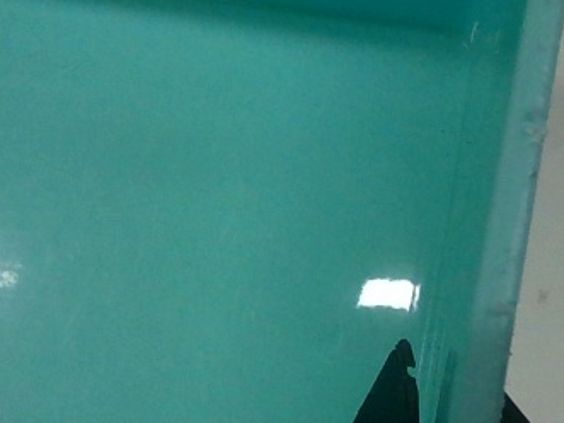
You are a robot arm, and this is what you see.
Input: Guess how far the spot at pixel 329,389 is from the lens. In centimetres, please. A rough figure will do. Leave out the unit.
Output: 16
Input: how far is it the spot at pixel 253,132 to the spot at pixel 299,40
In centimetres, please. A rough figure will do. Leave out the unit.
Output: 3
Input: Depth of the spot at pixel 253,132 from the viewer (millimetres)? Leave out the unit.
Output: 176
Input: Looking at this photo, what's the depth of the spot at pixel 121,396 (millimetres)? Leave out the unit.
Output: 164
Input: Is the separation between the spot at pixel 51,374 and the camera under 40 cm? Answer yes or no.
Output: yes
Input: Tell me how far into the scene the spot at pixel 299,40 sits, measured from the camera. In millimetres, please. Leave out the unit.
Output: 181
